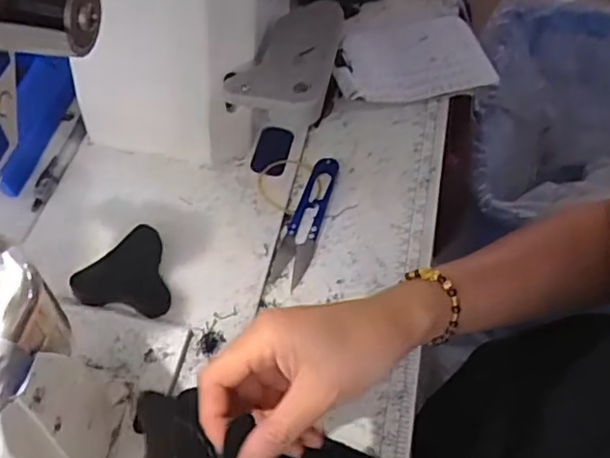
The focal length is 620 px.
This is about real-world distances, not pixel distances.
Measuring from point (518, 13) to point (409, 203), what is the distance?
1.668 ft

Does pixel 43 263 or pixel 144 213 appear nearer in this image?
pixel 43 263

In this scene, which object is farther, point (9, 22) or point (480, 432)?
point (480, 432)

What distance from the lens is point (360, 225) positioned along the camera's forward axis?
47.3 cm

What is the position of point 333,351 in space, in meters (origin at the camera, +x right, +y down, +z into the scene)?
(0.015, 0.063, 0.317)

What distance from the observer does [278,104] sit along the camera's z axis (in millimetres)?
421

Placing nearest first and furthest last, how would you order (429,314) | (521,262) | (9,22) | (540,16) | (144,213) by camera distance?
1. (9,22)
2. (429,314)
3. (521,262)
4. (144,213)
5. (540,16)

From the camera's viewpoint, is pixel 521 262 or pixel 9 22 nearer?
pixel 9 22

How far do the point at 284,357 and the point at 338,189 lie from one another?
0.677 ft

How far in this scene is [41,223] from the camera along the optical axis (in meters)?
0.451

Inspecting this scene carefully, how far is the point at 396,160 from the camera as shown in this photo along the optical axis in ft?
1.672

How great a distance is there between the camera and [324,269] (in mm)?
456

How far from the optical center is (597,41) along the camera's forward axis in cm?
85.5

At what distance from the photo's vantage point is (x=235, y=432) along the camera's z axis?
0.314m

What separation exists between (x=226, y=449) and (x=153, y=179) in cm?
25.1

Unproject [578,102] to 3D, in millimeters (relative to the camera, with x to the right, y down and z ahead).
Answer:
(399, -184, 900)

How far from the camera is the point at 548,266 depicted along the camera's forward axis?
15.53 inches

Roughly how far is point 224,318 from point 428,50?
320 mm

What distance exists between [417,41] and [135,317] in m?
0.365

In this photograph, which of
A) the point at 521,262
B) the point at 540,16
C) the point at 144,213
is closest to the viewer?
the point at 521,262

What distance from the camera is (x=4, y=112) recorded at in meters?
0.174

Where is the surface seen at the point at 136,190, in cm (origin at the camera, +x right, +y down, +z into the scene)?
(-13.2, -3.0, 48.5)
